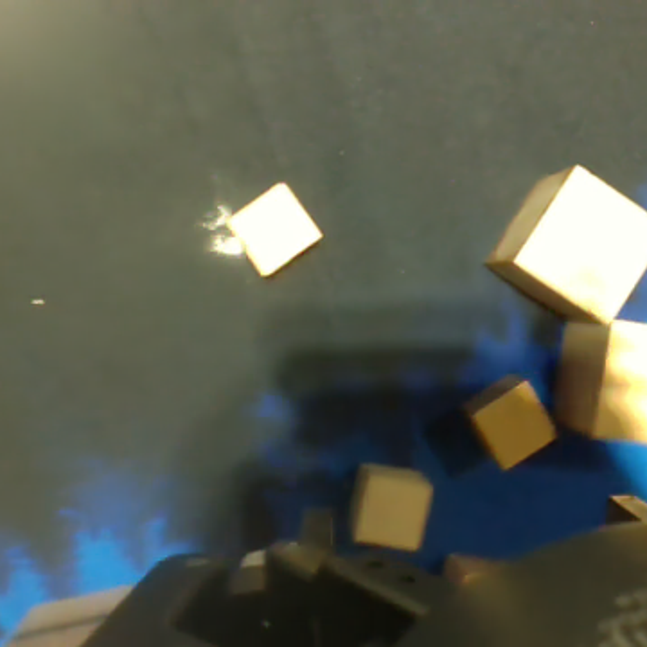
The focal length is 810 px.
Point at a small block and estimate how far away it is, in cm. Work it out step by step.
Location: (272, 225)
Edge pixels: (245, 250), (303, 208)
Size in pixels = sqrt((303 - 245)**2 + (250 - 208)**2) = 72 px
Actual size ~ 3.1 cm
Depth = focal length * actual size / size in pixels = 810 * 3.1 / 72 = 34.9 cm
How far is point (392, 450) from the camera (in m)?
0.393
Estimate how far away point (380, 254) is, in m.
0.389
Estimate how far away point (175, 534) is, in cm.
38.5
